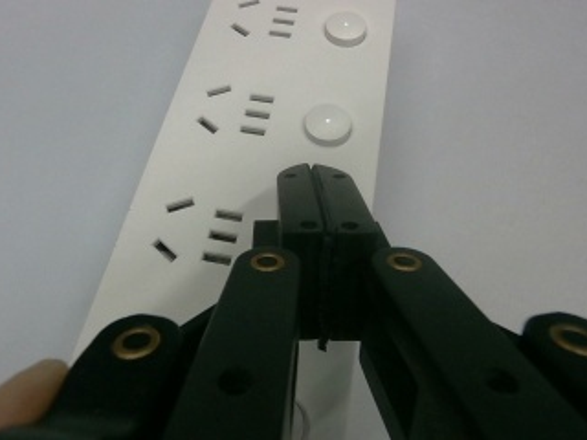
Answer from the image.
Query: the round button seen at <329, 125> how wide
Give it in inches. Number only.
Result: 0.6
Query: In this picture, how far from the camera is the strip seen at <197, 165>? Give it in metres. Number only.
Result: 0.117
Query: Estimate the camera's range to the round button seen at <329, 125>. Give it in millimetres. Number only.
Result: 120
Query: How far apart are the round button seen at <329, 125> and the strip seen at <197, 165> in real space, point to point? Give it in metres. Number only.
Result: 0.041
